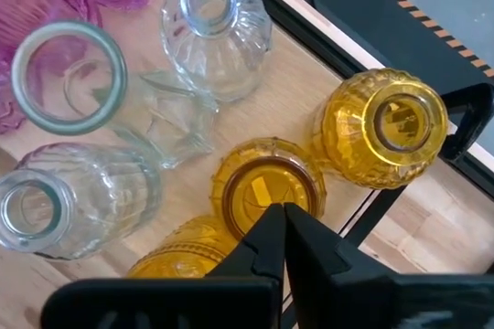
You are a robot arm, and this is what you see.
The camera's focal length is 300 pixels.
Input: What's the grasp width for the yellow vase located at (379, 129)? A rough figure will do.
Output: 2 inches.
